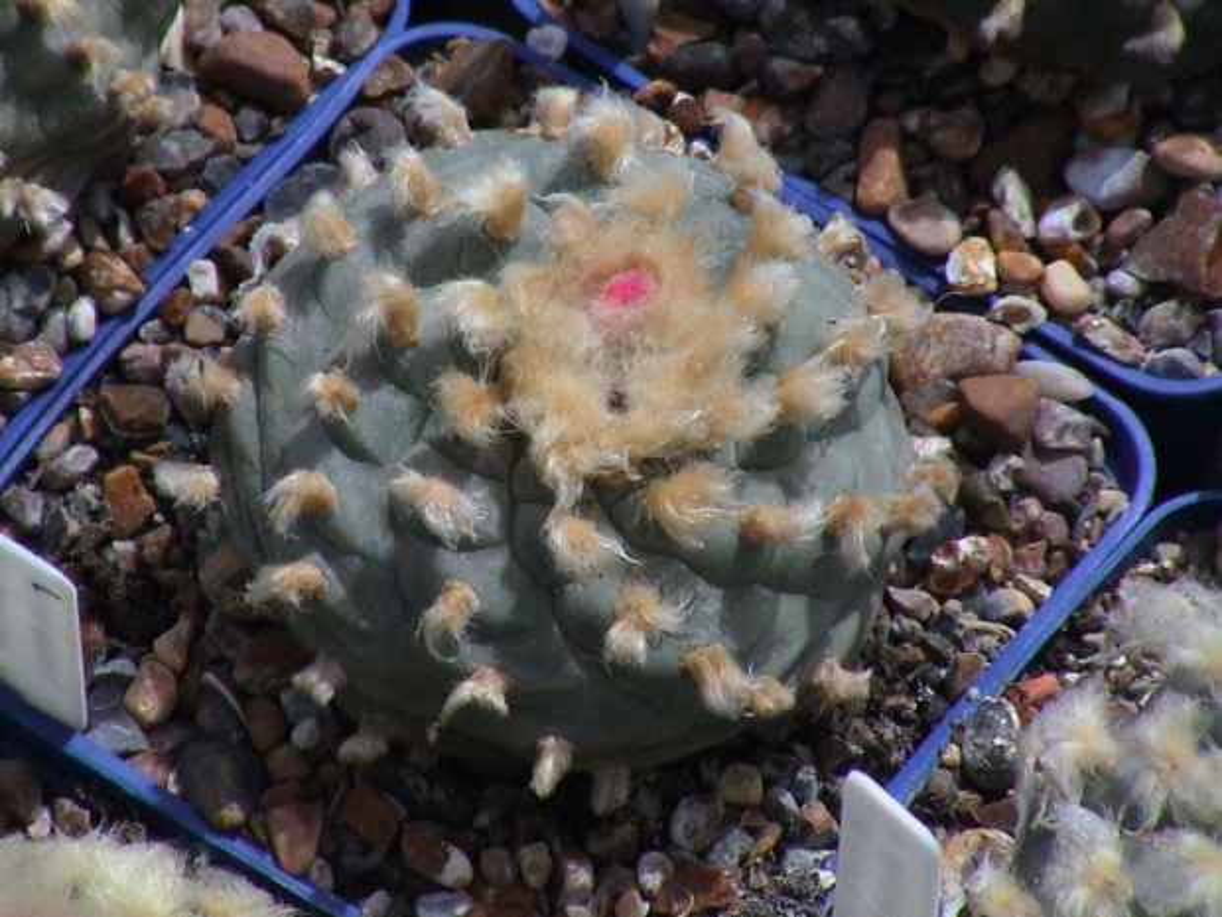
Prompt: How wide is the cactus crown located at (568, 444), for grasping purposes?
Response: 7.1 cm

Prompt: What's the overall length of the white pebble located at (1055, 379)?
Response: 1.0 cm

Prompt: Kindly provide the distance between the cactus crown located at (568, 444) and the pebble located at (954, 350).
Response: 8.6 cm

Prompt: Guess how far the white woolly areole located at (440, 505) is from the lens.
Response: 26.7 cm

Prompt: What would the pebble located at (954, 350) measure tip to tip?
Response: 1.6 cm

